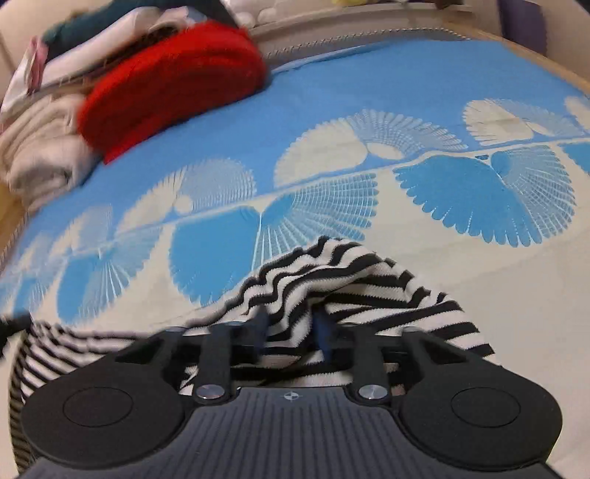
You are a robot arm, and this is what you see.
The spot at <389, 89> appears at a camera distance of 44.6 cm.
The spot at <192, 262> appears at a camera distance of 30.2 cm.
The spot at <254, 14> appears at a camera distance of 83.2 cm.
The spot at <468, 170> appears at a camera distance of 26.6 cm.
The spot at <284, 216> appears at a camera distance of 30.4 cm.
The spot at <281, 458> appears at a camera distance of 3.8 cm.
